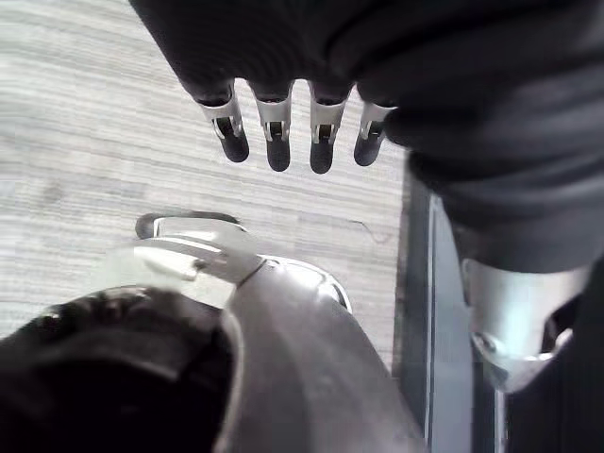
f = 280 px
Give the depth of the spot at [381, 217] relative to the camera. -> around 69.0 cm
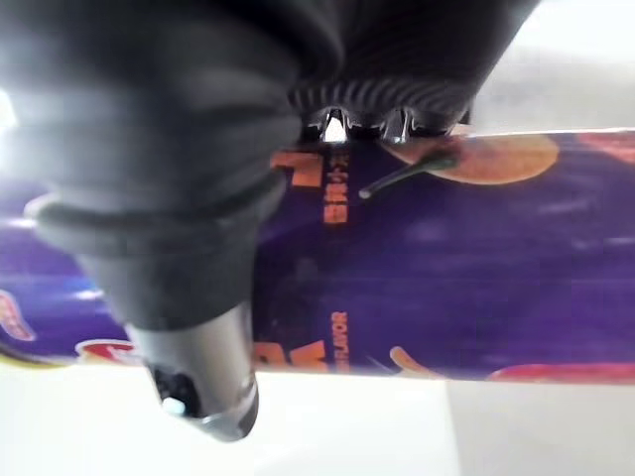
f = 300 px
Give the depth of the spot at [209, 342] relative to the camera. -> around 6.2 cm
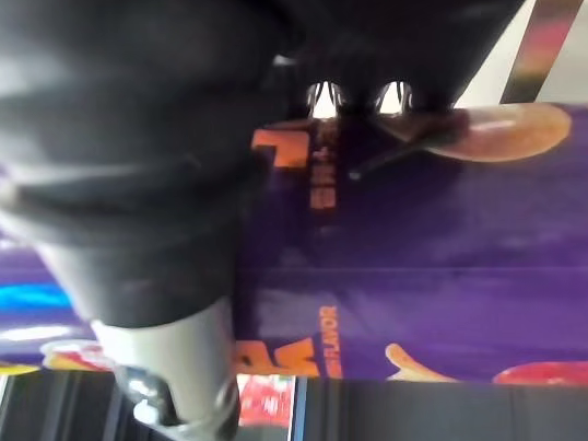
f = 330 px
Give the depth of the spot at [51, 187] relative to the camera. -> around 4.7 cm
